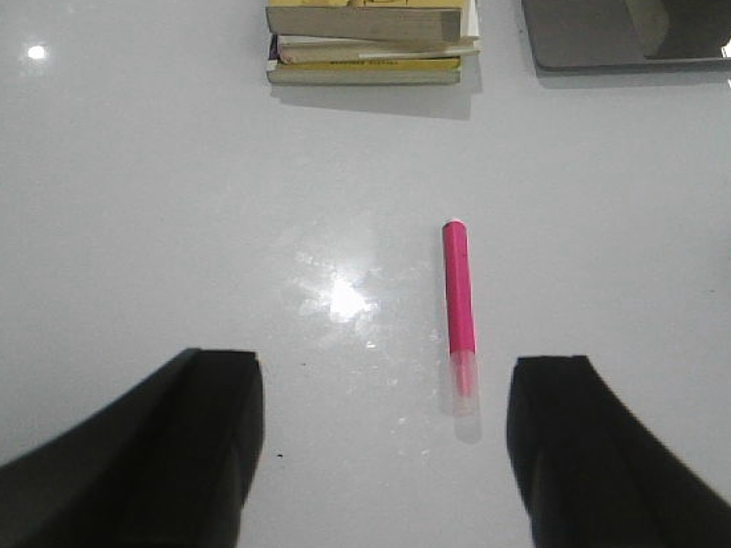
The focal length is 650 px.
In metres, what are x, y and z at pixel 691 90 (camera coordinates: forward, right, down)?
(0.497, 0.254, -0.143)

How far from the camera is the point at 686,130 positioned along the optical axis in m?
0.48

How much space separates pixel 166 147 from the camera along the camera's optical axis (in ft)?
1.61

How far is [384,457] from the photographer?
0.36m

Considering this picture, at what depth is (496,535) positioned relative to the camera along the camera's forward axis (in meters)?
0.34

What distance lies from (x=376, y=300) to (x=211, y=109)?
0.22m

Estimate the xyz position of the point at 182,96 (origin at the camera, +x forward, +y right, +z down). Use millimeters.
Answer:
(521, -146, -142)

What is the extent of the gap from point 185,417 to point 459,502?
0.923 feet

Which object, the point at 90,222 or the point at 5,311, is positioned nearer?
the point at 5,311

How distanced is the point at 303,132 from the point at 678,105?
0.29 metres

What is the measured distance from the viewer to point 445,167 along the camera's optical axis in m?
0.47

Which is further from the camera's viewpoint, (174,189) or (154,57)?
(154,57)

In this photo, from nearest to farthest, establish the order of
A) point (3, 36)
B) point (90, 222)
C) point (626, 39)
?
point (90, 222) < point (626, 39) < point (3, 36)

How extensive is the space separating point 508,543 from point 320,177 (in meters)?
0.27

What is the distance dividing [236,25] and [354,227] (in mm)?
242

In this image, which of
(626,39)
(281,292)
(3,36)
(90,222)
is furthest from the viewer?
(3,36)

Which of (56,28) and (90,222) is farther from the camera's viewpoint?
(56,28)

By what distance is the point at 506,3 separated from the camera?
1.853ft

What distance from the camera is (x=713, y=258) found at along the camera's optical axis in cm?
41.8

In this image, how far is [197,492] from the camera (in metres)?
0.08

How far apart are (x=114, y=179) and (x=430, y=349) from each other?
26.1 cm

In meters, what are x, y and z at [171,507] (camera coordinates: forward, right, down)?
(0.081, -0.023, 0.028)

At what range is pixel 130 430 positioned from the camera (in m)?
0.09
